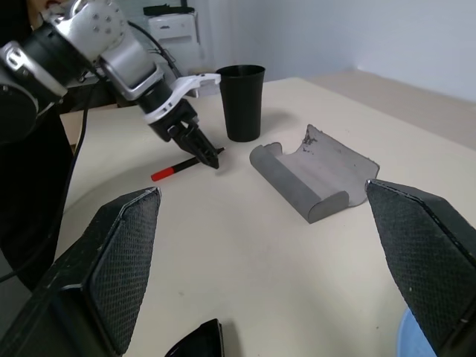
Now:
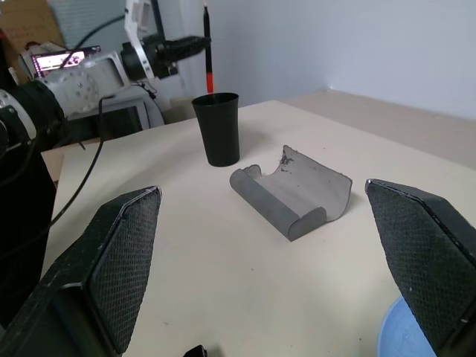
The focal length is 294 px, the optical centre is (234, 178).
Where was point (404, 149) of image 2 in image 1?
[435, 137]
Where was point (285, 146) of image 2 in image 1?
[309, 126]
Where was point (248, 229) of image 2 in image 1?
[266, 208]
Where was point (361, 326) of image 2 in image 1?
[380, 315]
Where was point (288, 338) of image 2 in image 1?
[304, 320]
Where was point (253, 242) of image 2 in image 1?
[271, 221]
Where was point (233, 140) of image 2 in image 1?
[255, 116]
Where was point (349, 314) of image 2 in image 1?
[368, 302]
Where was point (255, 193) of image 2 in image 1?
[276, 172]
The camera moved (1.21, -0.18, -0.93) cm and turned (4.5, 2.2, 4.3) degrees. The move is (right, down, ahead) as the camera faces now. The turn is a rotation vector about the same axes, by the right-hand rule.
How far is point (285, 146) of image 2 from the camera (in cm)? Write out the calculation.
In image 1: (309, 126)
Lens distortion: small
Corrected for the turn = (309, 126) rotated by (-4.5, -2.2, -4.3) degrees = (293, 145)
Shift in x = 293 - 285 = 8 px, too small to triangulate
Depth ≈ 47.3 cm
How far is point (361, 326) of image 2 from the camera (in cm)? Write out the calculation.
In image 1: (380, 315)
Lens distortion: small
Corrected for the turn = (380, 315) rotated by (-4.5, -2.2, -4.3) degrees = (382, 330)
Shift in x = 382 - 361 = 21 px
Pixels from centre = 382 - 234 = 148 px
Depth = (focal length · move right - pixels from centre · move ahead) / shift = (294 · 1.21 - 148 · (-0.93)) / 21 = (355.74 - (-137.64)) / 21 = 493.38 / 21 = 23.5 cm
